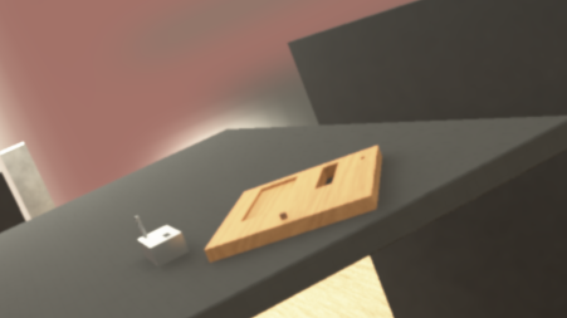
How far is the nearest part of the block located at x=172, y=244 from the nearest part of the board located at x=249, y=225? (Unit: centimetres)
4.7
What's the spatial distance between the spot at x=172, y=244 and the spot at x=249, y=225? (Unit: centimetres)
11.0
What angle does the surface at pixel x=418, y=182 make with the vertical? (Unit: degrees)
90
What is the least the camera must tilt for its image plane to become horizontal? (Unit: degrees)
80
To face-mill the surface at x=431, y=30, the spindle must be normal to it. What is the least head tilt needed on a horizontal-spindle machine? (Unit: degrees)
0
